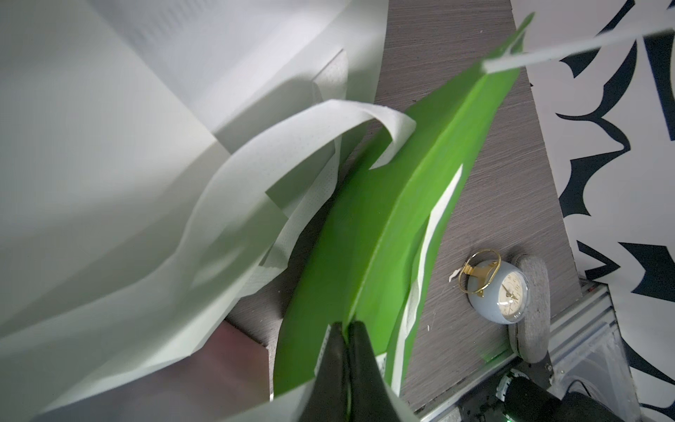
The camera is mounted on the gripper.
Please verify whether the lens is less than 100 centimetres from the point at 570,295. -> yes
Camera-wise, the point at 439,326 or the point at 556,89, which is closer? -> the point at 439,326
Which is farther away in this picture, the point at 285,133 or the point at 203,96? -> the point at 285,133
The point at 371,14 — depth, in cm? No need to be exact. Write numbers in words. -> eleven centimetres
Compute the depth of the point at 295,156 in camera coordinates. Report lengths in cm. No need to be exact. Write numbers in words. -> ten centimetres
